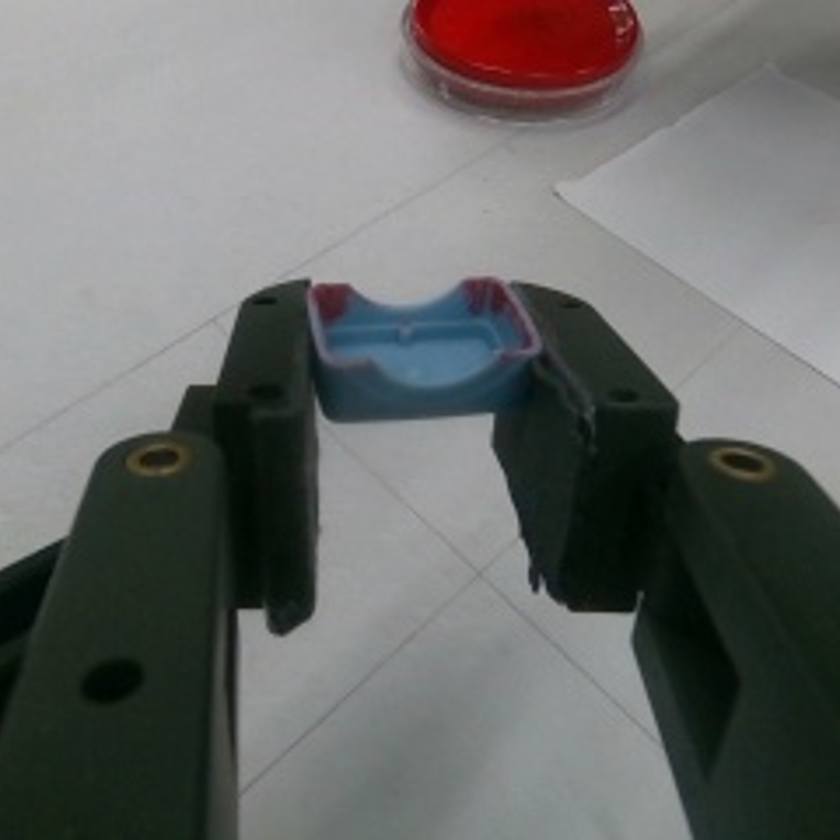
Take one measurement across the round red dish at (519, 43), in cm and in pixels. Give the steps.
Physical size ≈ 7.1 cm
Edges: (418, 47), (635, 47)
Size in pixels = 635 - 418 = 217 px
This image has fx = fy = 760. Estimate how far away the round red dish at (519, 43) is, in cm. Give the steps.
Depth = focal length × physical size / size in pixels = 760 × 7.1 / 217 = 24.9 cm
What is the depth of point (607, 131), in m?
0.241
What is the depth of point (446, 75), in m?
0.238
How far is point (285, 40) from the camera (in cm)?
26.9
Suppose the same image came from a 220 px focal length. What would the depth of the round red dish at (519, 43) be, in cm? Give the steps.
Depth = focal length × physical size / size in pixels = 220 × 7.1 / 217 = 7.2 cm
